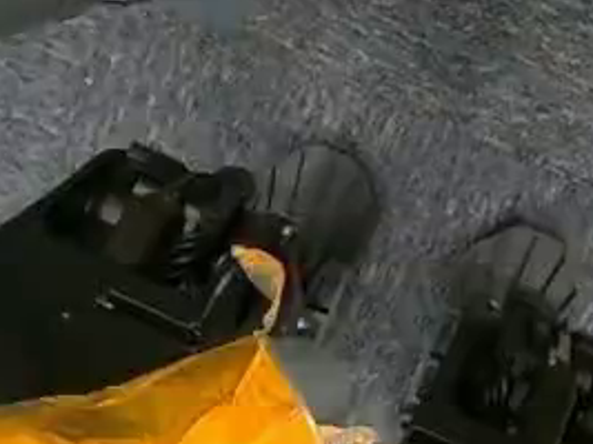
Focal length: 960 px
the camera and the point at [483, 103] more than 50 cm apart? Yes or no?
Yes.

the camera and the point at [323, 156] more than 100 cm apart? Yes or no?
No.

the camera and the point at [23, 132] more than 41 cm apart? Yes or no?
Yes.

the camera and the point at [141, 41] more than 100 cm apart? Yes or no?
No.

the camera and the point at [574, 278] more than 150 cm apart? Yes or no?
No.

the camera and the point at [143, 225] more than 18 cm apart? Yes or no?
Yes.

